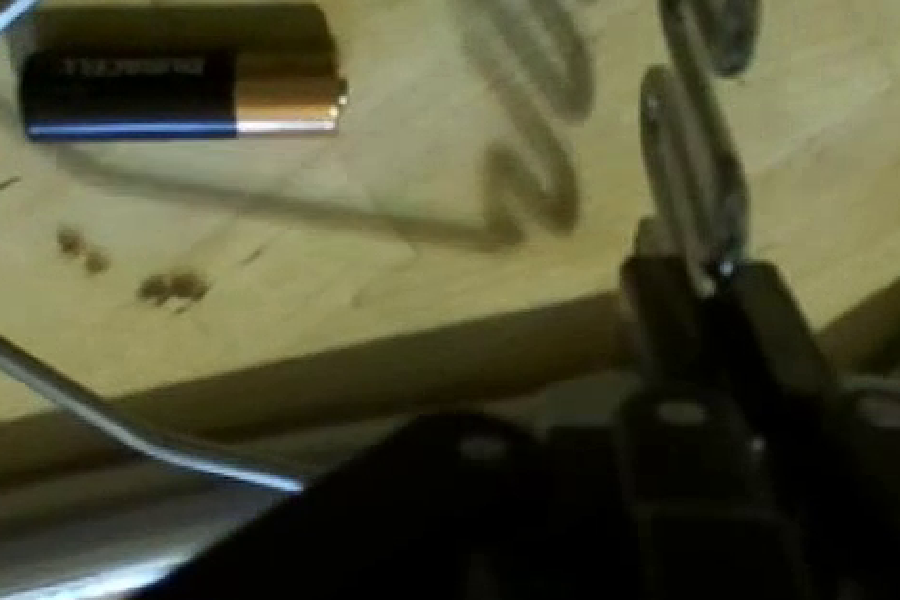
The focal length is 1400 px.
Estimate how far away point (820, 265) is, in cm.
24.6
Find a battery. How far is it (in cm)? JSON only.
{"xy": [198, 92], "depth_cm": 21.1}
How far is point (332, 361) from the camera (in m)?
0.246
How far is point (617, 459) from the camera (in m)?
0.122
